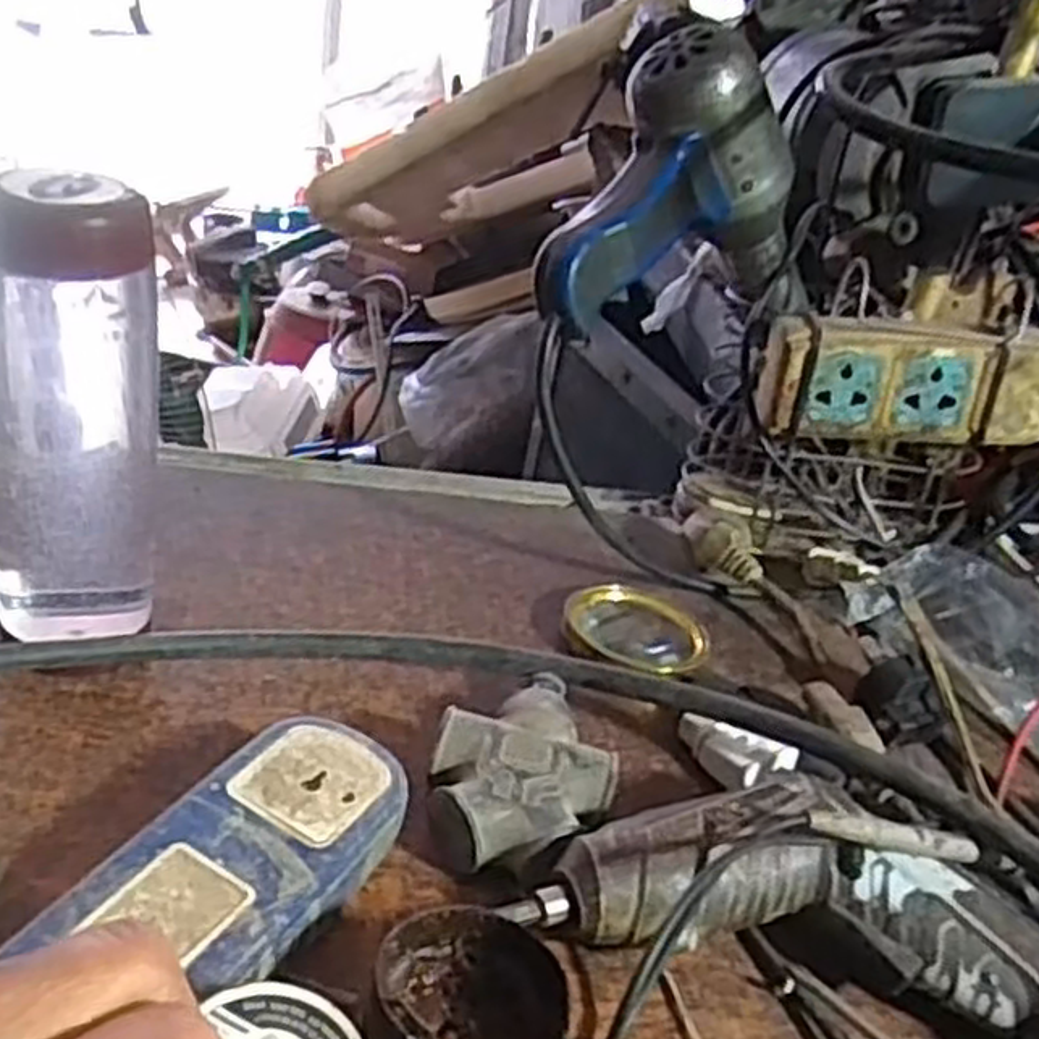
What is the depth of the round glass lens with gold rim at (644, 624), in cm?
53.0
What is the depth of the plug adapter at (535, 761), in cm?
42.6
